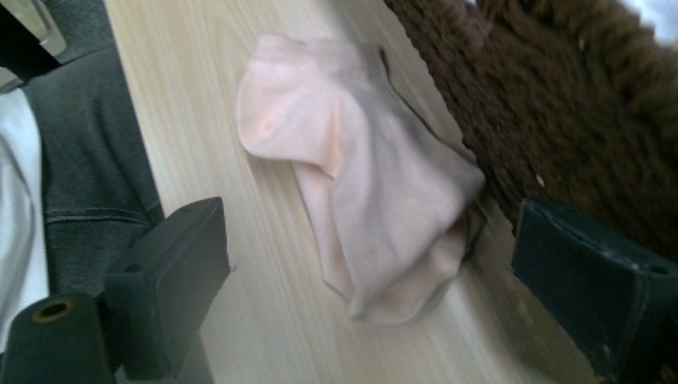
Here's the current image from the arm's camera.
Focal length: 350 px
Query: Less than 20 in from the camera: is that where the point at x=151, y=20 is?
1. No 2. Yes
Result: 2.
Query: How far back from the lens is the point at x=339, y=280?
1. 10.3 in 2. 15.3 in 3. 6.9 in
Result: 3.
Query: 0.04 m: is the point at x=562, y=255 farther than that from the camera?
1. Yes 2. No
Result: 1.
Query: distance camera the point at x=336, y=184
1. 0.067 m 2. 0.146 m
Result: 2.
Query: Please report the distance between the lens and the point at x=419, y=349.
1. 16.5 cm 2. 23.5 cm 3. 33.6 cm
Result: 1.
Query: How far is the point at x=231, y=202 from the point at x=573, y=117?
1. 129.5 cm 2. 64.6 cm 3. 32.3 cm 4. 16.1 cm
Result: 4.
